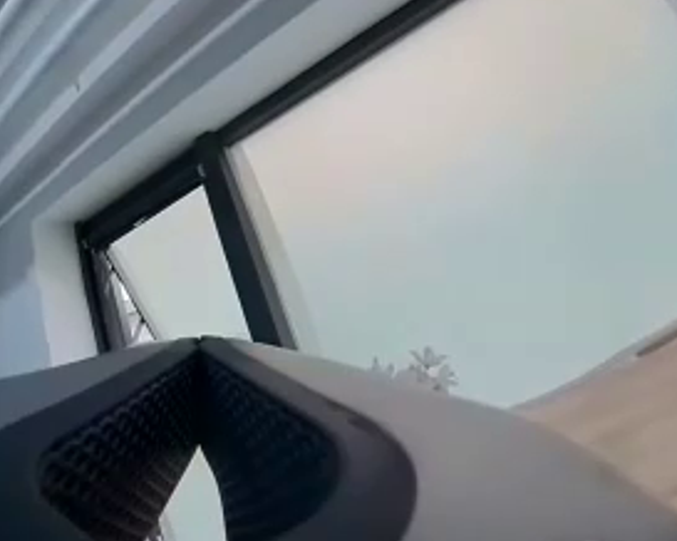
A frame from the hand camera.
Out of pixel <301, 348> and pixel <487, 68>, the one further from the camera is pixel <301, 348>.
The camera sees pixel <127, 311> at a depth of 1.7m.
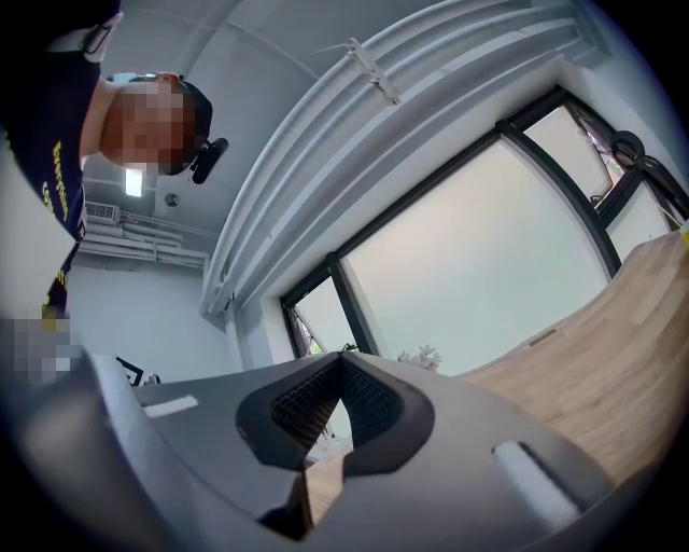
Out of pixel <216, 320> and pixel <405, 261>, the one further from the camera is pixel <216, 320>.
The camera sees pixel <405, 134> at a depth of 0.8m.
